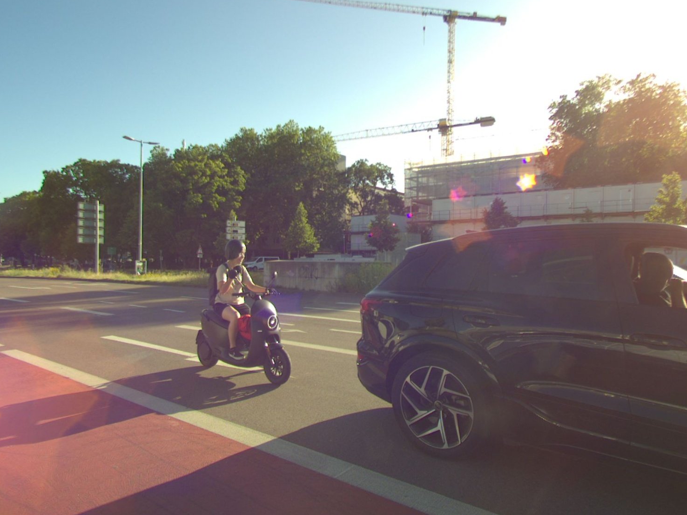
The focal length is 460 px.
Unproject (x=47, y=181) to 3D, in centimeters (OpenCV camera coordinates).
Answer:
(-5093, -1267, 7704)

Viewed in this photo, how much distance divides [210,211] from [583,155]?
4608cm

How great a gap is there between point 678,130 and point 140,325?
177 ft

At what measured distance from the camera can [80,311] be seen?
12743mm

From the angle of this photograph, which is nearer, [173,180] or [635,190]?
[635,190]

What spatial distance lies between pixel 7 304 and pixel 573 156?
184 ft

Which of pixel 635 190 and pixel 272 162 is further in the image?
pixel 272 162

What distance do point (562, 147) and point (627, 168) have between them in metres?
12.0

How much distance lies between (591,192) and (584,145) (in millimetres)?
9839

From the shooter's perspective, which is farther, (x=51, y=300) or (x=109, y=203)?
(x=109, y=203)

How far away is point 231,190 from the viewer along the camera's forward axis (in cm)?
6341

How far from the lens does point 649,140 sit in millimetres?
53981

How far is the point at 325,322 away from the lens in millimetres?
10212

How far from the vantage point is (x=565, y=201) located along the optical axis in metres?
46.5

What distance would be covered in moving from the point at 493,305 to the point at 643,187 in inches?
1881

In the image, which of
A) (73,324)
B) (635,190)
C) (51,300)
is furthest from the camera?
(635,190)

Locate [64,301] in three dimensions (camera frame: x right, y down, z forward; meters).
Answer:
(-9.85, 1.51, 15.96)

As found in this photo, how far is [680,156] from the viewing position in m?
52.2

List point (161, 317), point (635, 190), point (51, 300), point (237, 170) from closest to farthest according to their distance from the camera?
1. point (161, 317)
2. point (51, 300)
3. point (635, 190)
4. point (237, 170)

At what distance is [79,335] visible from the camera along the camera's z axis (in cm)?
877

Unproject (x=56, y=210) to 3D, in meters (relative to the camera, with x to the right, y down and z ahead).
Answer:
(-49.12, -7.92, 76.85)

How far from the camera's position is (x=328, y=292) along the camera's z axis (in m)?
16.6

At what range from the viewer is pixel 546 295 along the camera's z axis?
10.1ft
